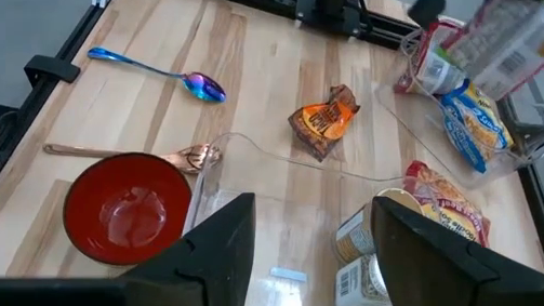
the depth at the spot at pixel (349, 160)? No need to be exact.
516 mm
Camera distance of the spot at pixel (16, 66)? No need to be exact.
1459 mm
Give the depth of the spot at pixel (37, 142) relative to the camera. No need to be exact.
416 mm
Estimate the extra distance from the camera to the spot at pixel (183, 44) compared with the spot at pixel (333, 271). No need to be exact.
132 mm
